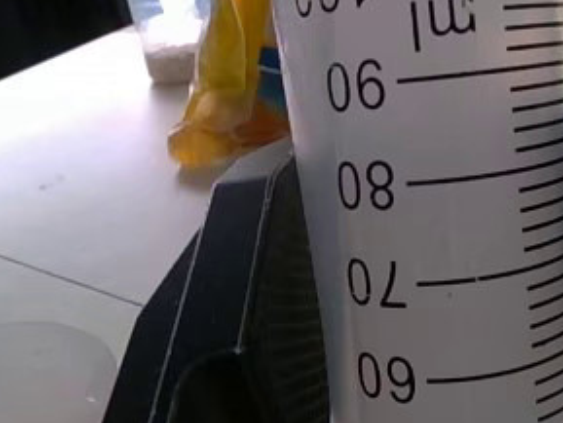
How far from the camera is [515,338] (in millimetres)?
82

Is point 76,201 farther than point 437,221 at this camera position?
Yes

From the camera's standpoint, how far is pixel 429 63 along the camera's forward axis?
0.242 ft

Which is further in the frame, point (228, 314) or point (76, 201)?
point (76, 201)

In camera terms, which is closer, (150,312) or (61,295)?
(150,312)

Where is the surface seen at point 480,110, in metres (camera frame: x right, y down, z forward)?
(0.020, -0.010, 0.074)

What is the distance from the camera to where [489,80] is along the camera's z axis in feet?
0.242

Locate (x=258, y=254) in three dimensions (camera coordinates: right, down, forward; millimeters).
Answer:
(-2, 4, 75)

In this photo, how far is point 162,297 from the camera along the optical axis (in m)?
0.073

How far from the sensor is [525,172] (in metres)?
0.077

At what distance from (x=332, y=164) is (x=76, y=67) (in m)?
0.747

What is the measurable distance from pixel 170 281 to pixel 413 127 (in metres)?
0.028

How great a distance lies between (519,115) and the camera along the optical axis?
75mm

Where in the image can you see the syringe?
(454,123)

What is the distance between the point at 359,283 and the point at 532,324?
1.9 centimetres

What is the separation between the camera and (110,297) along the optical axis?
1.390ft

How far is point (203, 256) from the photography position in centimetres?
7.6
